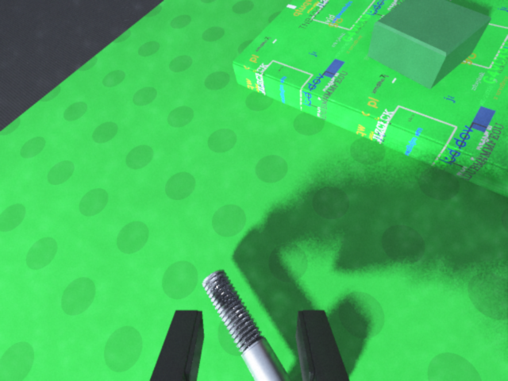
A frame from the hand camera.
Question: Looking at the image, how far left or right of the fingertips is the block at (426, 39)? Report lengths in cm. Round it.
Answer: Measured left/right from the fingertips, the block at (426, 39) sits 9 cm right.

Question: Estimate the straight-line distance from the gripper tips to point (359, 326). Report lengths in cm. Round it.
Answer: Measured at the fingertips, my distance to point (359, 326) is 5 cm.

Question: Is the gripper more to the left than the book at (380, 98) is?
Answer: yes

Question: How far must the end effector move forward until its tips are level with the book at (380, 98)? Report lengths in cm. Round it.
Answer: Projected onto the approach axis, the distance from the fingertips to the book at (380, 98) comes to 9 cm.

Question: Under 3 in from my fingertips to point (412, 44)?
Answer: no

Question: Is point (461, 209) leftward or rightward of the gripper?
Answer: The side of the gripper that point (461, 209) is on is the right.

